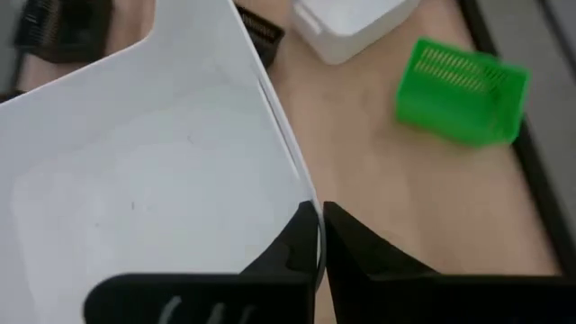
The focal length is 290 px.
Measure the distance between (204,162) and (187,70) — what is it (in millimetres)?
61

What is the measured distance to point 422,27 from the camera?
470 mm

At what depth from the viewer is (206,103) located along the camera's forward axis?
0.19m

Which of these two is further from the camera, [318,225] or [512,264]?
[512,264]

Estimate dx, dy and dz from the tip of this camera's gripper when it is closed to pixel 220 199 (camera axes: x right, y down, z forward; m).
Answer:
(-0.055, 0.004, 0.075)

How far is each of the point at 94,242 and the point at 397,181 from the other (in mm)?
340

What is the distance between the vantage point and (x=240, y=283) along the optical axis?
3.4 centimetres

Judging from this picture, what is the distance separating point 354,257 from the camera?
0.07 meters

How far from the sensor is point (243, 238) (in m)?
0.18

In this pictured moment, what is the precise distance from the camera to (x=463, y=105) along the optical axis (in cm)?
42.0

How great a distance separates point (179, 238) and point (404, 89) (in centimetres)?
36.5

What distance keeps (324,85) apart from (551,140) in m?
0.33

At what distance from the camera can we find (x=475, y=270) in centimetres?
34.8

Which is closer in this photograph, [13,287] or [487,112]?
[13,287]

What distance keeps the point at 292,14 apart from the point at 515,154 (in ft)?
1.21

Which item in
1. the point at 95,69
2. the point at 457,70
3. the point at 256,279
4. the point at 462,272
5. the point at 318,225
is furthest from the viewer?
the point at 457,70

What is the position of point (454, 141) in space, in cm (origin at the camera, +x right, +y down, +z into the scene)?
(23.0, -3.0, 40.3)

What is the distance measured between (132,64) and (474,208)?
0.41m

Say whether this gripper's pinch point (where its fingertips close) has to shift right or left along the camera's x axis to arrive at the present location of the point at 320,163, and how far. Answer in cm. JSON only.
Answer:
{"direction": "right", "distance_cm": 3.3}

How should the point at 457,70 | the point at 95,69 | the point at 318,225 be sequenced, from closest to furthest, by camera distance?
the point at 318,225 < the point at 95,69 < the point at 457,70

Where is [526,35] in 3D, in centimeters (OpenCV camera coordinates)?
(39.7, -21.4, 48.2)

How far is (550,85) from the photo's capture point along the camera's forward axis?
446 mm

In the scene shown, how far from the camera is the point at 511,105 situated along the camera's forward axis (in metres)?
0.37

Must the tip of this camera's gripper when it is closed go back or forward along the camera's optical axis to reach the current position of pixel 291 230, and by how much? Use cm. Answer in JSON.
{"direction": "back", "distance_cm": 3.1}

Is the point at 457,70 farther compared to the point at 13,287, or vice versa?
the point at 457,70

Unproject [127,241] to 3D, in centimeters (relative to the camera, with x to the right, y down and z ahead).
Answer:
(-10.8, 5.2, 19.1)

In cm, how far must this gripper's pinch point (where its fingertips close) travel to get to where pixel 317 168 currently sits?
29.2
